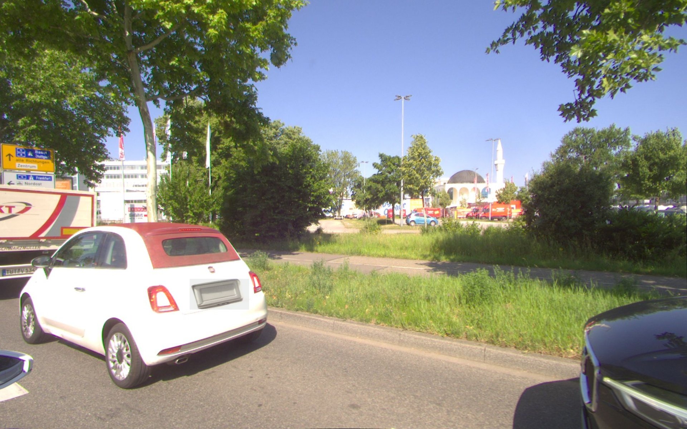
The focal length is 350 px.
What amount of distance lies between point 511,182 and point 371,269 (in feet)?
150

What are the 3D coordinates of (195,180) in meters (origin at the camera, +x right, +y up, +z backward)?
(-10.00, 2.65, -23.62)

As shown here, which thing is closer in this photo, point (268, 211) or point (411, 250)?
point (411, 250)

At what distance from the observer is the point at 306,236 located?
1903 cm

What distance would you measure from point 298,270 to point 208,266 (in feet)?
20.5

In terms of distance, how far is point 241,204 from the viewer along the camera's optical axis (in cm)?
1802

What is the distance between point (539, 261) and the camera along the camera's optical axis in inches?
427

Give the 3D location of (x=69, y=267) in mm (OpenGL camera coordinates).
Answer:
(-3123, -512, -3996)

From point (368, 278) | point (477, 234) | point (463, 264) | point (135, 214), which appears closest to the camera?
point (368, 278)

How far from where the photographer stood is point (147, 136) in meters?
10.9

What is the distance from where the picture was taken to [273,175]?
17361 millimetres

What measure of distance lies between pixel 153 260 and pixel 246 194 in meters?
14.7

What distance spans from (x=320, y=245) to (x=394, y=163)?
2416 centimetres

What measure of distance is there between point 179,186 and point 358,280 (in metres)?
18.4

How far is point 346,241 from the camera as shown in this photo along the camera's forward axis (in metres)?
15.7

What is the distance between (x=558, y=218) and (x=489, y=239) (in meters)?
2.30

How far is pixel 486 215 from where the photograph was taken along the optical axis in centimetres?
6057

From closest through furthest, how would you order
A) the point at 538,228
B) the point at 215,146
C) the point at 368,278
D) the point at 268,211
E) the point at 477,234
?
the point at 368,278 → the point at 538,228 → the point at 477,234 → the point at 268,211 → the point at 215,146

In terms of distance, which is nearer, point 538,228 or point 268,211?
point 538,228

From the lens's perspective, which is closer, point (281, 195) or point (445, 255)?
point (445, 255)

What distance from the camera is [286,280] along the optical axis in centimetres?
752

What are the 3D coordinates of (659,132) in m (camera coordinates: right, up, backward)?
(23.18, 6.27, -25.76)

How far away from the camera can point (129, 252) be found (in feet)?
11.4
